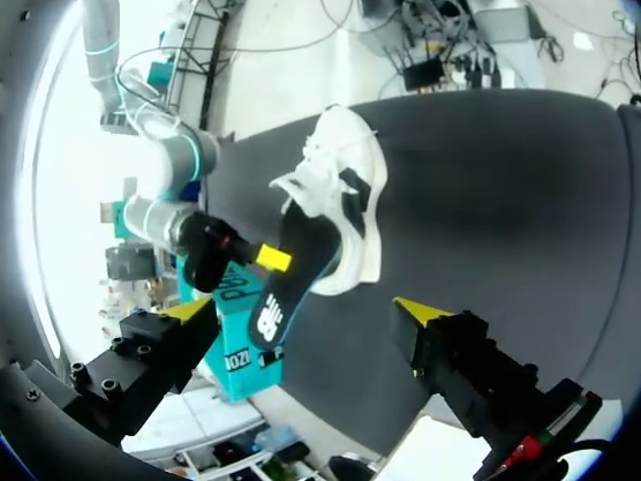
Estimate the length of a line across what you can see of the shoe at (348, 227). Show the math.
Actual span ≈ 24.8 cm
Edge pixels: (312, 133), (370, 282)
Apparent span = √((370 - 312)² + (282 - 133)²) = 160 px
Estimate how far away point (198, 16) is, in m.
2.630
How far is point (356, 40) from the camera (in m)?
1.237
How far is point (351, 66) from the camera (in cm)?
128.2
